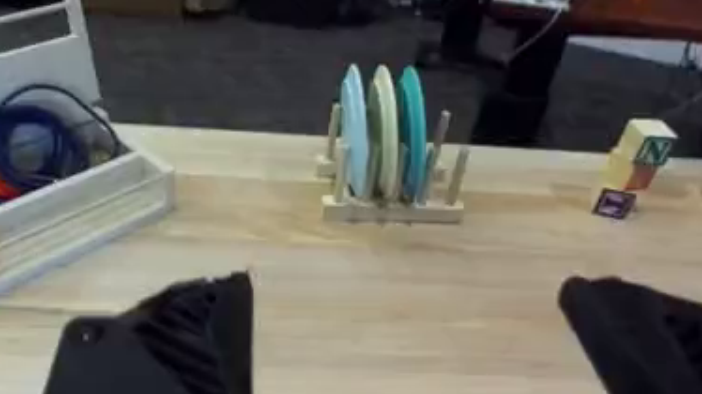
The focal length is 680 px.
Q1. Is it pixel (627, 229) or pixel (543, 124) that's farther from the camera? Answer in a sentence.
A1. Checking pixel (627, 229) against pixel (543, 124), the farther from the camera turns out to be pixel (543, 124).

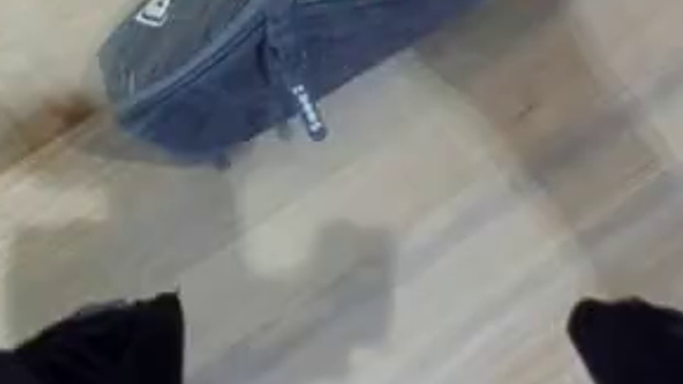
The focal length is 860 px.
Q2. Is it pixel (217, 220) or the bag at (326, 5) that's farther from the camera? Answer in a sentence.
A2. Checking pixel (217, 220) against the bag at (326, 5), the farther from the camera turns out to be pixel (217, 220).

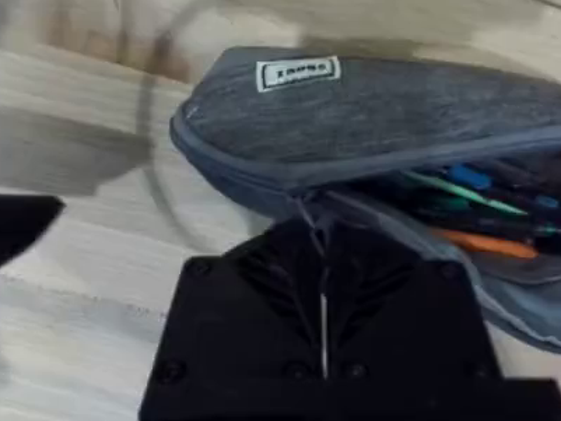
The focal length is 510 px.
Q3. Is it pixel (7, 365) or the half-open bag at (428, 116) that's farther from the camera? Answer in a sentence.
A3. Checking pixel (7, 365) against the half-open bag at (428, 116), the farther from the camera turns out to be pixel (7, 365).

